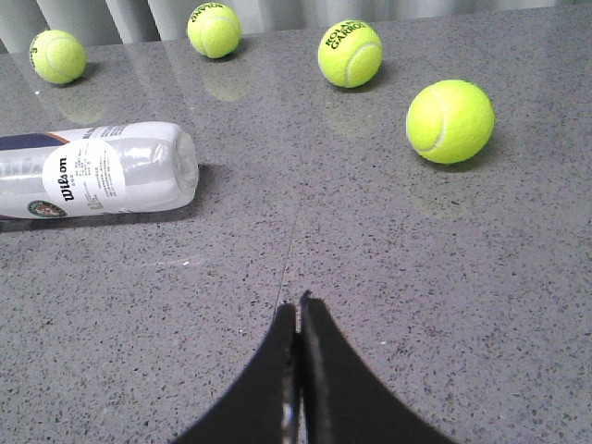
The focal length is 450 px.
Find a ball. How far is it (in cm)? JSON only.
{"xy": [450, 116], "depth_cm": 34.8}
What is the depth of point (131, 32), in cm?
70.4
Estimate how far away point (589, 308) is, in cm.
27.6
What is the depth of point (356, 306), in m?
0.301
